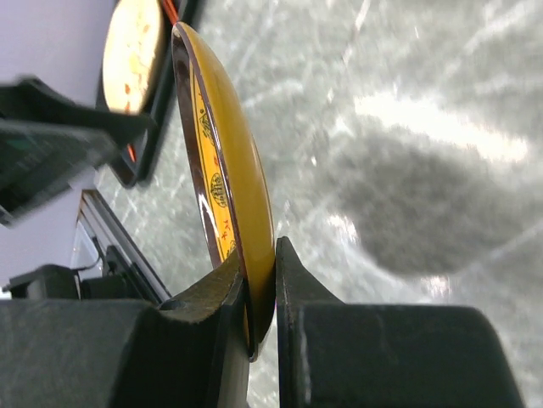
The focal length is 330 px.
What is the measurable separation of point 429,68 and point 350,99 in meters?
0.062

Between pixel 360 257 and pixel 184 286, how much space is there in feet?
0.868

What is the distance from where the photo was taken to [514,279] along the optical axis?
189 mm

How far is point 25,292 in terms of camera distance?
1.409 feet

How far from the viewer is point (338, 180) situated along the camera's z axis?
273mm

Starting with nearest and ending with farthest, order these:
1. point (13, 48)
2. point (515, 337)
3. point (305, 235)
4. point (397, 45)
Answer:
1. point (515, 337)
2. point (397, 45)
3. point (305, 235)
4. point (13, 48)

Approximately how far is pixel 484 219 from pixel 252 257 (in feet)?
0.546

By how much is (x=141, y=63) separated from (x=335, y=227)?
0.427 meters

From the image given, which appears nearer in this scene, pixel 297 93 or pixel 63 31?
pixel 297 93

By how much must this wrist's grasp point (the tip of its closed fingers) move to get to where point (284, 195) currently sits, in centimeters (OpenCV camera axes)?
(1.2, -2.5, 16.4)

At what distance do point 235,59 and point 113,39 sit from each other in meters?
0.319

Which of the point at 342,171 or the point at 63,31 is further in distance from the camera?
the point at 63,31

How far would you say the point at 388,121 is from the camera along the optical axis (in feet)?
0.800

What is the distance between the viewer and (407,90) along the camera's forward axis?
235mm

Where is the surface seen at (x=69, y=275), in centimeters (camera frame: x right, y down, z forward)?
(-29.2, 10.3, 46.2)

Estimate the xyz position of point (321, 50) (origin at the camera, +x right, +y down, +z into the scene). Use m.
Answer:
(0.037, -0.131, 0.287)

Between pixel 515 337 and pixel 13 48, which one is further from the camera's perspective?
pixel 13 48

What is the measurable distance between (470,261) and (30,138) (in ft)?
0.946

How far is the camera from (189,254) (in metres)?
0.427

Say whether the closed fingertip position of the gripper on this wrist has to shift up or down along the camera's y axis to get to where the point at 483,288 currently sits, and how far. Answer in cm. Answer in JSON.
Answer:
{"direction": "down", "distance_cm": 3.4}

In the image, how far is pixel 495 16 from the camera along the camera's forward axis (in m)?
0.198

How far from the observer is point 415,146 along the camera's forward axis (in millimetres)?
230

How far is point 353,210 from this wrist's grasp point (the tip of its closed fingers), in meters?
0.131

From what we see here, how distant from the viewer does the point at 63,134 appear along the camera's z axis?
21.5cm

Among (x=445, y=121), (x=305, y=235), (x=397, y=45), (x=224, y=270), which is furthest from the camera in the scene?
(x=305, y=235)

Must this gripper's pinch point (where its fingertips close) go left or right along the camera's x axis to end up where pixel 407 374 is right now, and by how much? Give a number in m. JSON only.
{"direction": "right", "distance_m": 0.017}

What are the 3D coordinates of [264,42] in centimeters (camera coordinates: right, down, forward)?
(-1.4, -16.2, 33.7)
